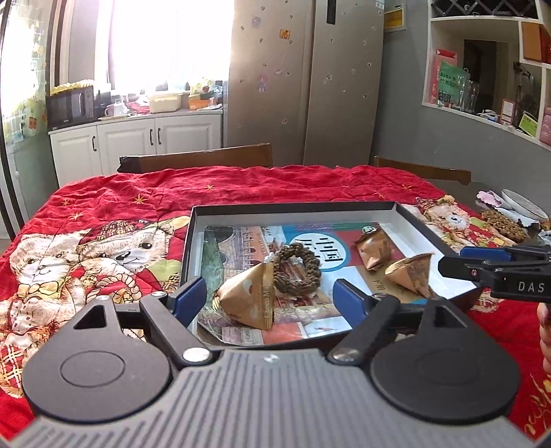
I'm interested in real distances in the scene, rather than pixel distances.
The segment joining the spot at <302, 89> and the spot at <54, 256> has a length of 134.0 cm.
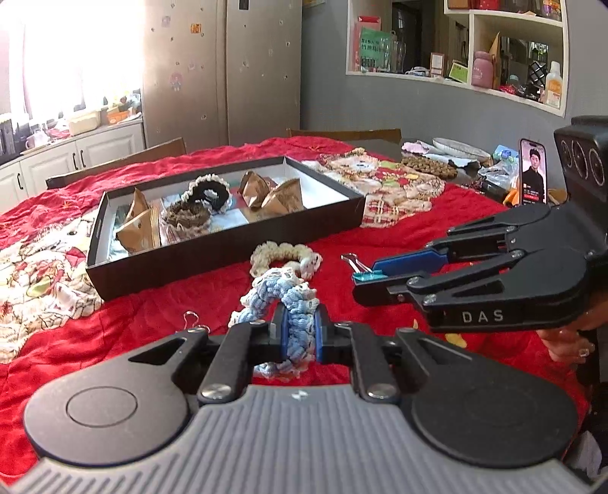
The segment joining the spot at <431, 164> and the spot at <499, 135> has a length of 35.6 cm.
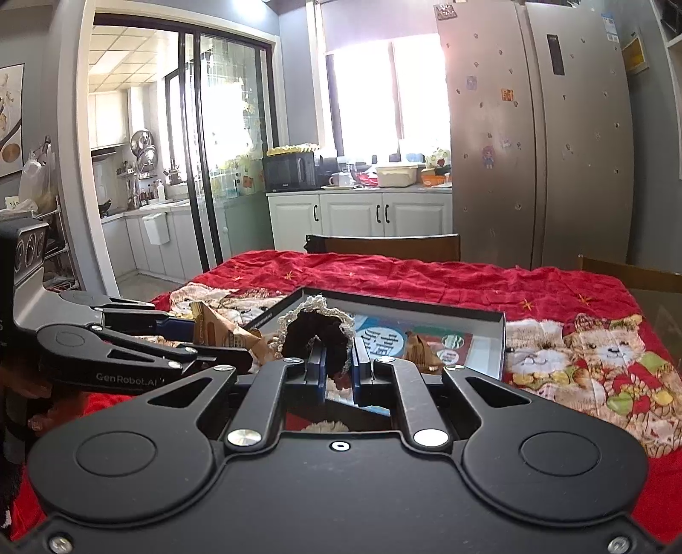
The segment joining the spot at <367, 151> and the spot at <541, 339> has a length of 217.7 cm.
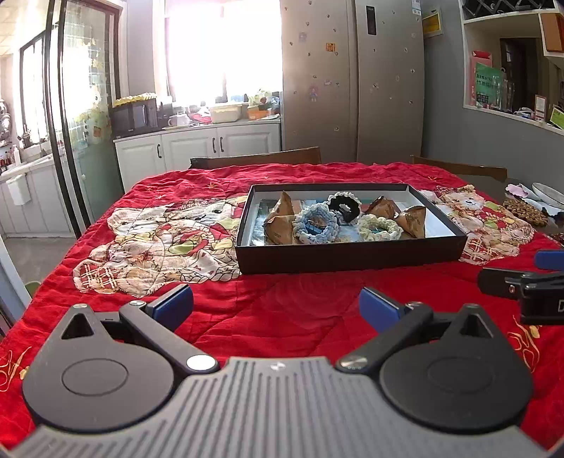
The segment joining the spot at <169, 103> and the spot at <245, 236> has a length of 200.9 cm.
